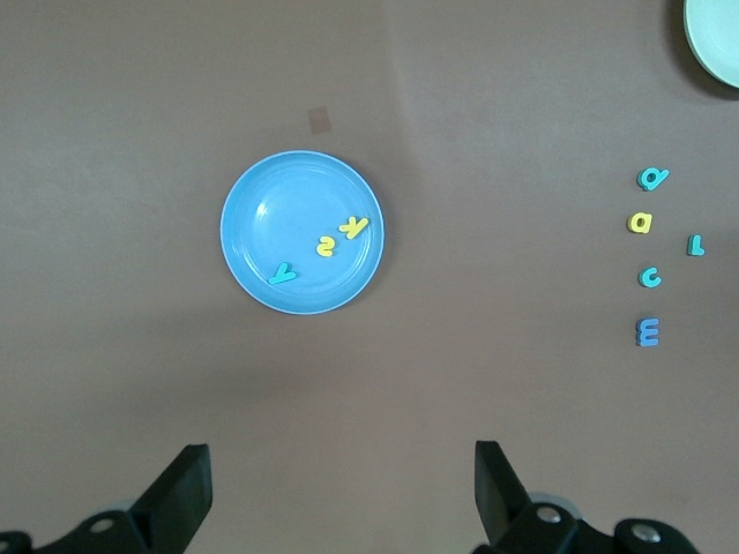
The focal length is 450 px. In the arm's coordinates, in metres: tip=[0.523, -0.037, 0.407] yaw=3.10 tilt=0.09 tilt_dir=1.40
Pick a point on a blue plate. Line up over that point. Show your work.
Blue plate: pixel (296, 251)
Spot straight below the gripper: (368, 276)
Gap right in the image ≈ -0.090 m
Gap up in the image ≈ 0.031 m
Image right, in the arm's axes = (cos(yaw), sin(yaw)) = (cos(3.10), sin(3.10)) = (-0.999, 0.042)
Image up, in the arm's axes = (-sin(yaw), cos(yaw)) = (-0.042, -0.999)
Move = gap right * image right + gap up * image up = -0.090 * (-0.999, 0.042) + 0.031 * (-0.042, -0.999) = (0.089, -0.035) m
Goal = tip + move = (0.523, -0.037) + (0.089, -0.035) = (0.612, -0.072) m
Length of the move = sqrt(0.089^2 + (-0.035)^2) = 0.096 m
Lined up before the move (within 0.02 m)? 0.096 >= 0.02, so no
